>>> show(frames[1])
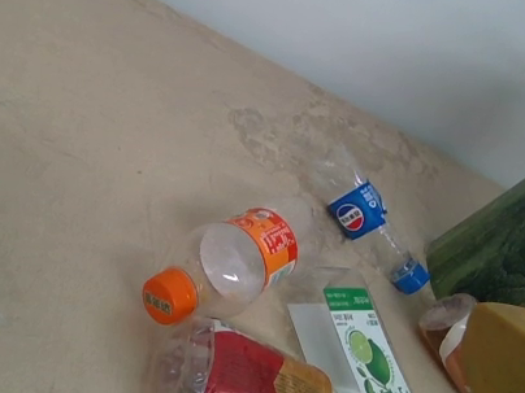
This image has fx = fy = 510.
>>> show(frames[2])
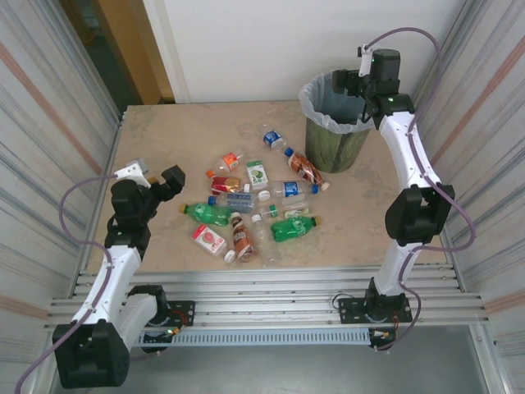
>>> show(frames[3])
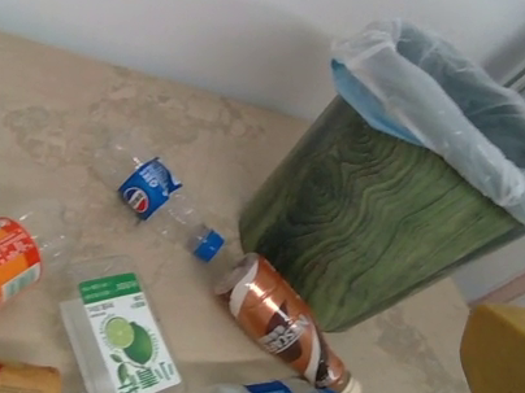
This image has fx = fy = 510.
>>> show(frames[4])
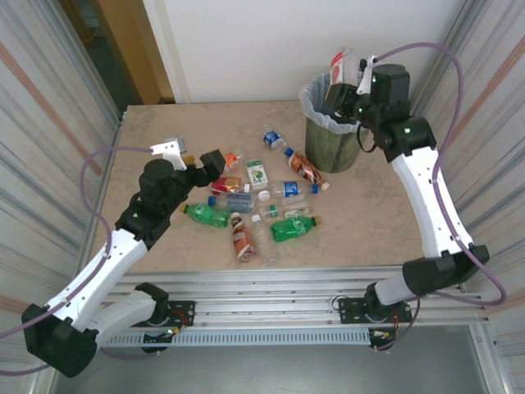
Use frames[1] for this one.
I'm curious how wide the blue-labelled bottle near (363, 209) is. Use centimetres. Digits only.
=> 4.3
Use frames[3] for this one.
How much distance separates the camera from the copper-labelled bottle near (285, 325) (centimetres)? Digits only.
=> 45.1
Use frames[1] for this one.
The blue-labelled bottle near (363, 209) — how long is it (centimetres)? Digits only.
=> 15.6
